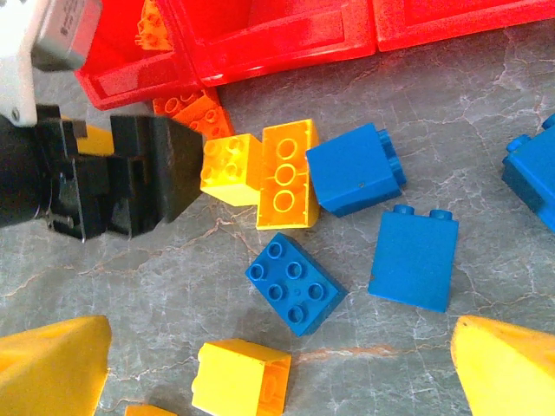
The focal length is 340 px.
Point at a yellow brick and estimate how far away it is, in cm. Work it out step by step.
Position in the image: (241, 379)
Edges: (199, 373), (286, 386)
Apparent size = √((286 − 199)² + (386 − 373)²) = 88 px
Physical size ≈ 4.7 cm
Depth = focal length × physical size / apparent size = 340 × 4.7 / 88 = 18.2 cm
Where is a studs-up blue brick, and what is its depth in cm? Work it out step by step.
Position in the image: (296, 285)
Edges: (261, 254), (326, 317)
Apparent size = √((326 − 261)² + (317 − 254)²) = 91 px
Physical size ≈ 4.9 cm
Depth = focal length × physical size / apparent size = 340 × 4.9 / 91 = 18.3 cm
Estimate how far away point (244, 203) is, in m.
0.226
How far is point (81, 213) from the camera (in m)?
0.164
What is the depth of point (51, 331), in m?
0.081
